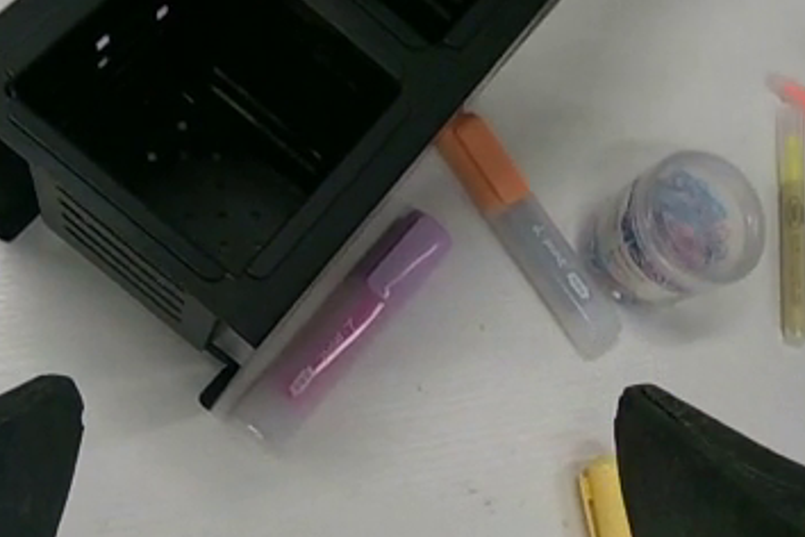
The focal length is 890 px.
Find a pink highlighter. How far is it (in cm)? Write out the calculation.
Position in the image: (412, 246)
Endpoints: (253, 430), (435, 221)
Apparent size = √((435 - 253)² + (430 - 221)²) = 277 px
Real size ≈ 11.3 cm
Distance = focal length × real size / apparent size = 890 × 11.3 / 277 = 36.3 cm
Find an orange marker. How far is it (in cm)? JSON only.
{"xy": [785, 87], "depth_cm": 45.3}
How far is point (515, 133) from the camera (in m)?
0.408
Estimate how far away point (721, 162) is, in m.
0.372
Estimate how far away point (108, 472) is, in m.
0.325
